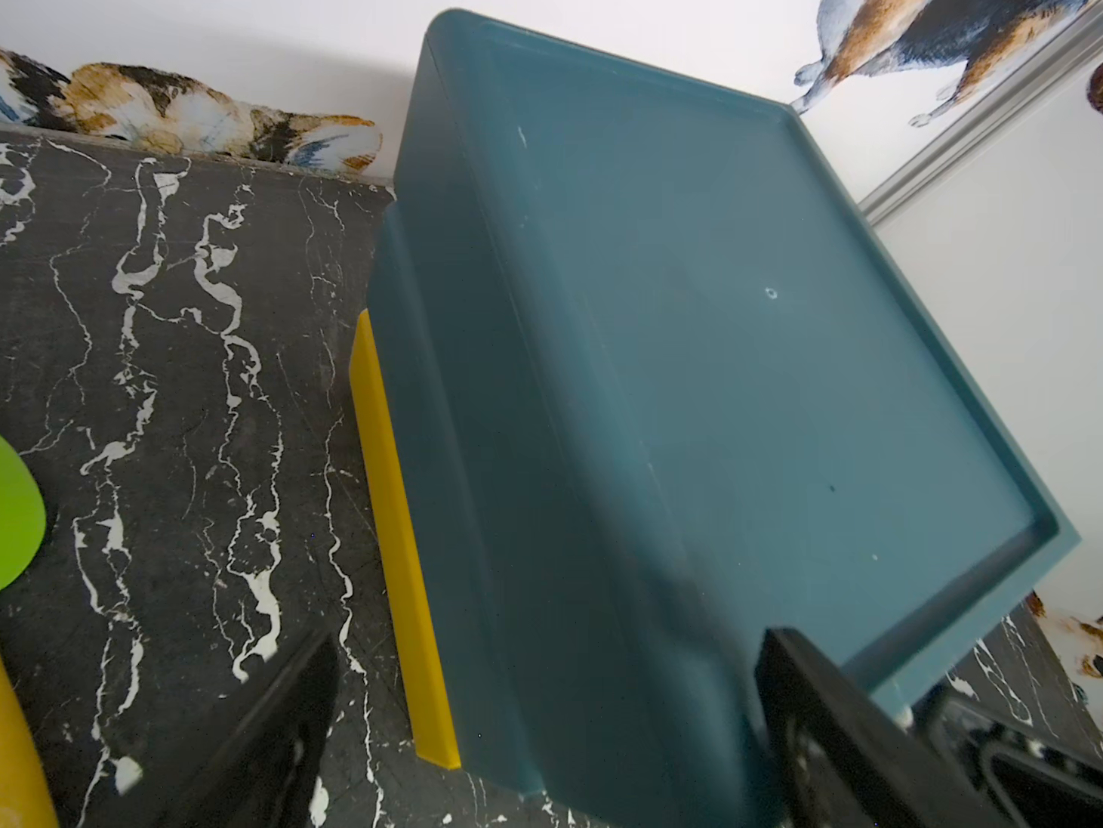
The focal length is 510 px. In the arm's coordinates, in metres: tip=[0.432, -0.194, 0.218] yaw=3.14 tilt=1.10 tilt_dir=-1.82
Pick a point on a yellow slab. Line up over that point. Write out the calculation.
Yellow slab: pixel (437, 747)
Going straight down, the gripper lands at: (367, 698)
Error right in the image ≈ 0.022 m
Error up in the image ≈ -0.017 m
Image right, in the arm's axes = (cos(yaw), sin(yaw)) = (cos(3.14), sin(3.14)) = (-1.000, 0.002)
Image up, in the arm's axes = (-sin(yaw), cos(yaw)) = (-0.002, -1.000)
Move = error right · image right + error up · image up = 0.022 · (-1.000, 0.002) + (-0.017) · (-0.002, -1.000) = (-0.022, 0.017) m
Goal = tip + move = (0.432, -0.194) + (-0.022, 0.017) = (0.410, -0.177) m
Distance to move = √((-0.022)² + 0.017²) = 0.028 m
Lined up before moving (within 0.02 m)? 0.028 ≥ 0.02, so no
